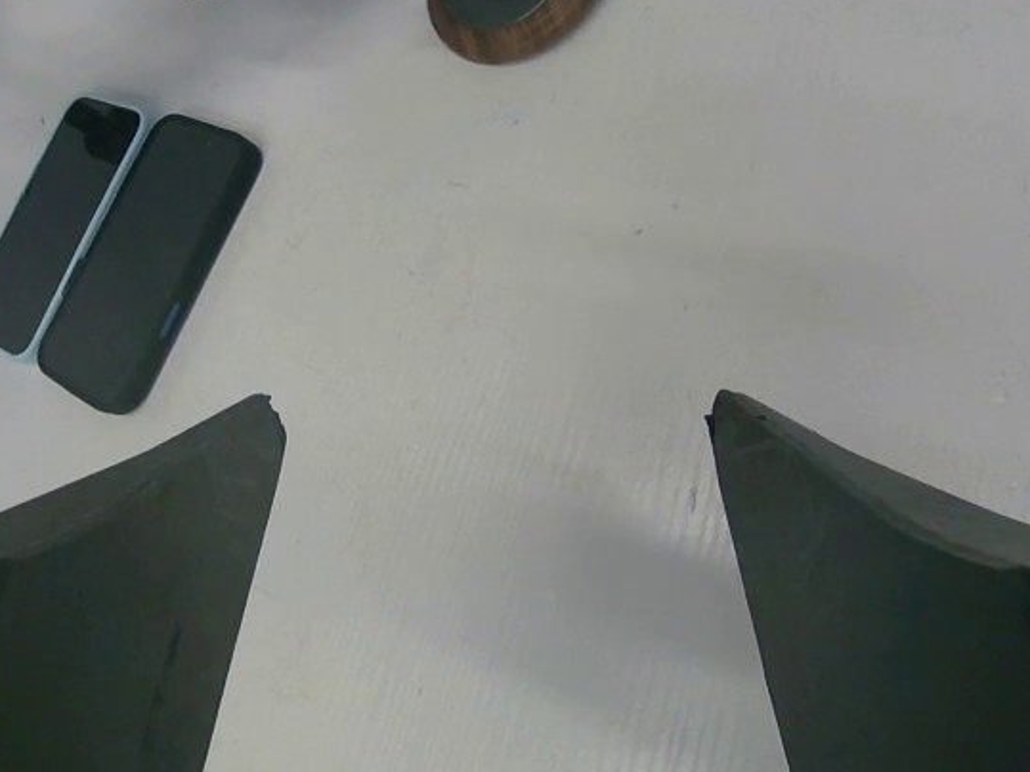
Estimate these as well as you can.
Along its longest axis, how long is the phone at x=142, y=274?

14.9 cm

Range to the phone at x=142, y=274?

36.8 cm

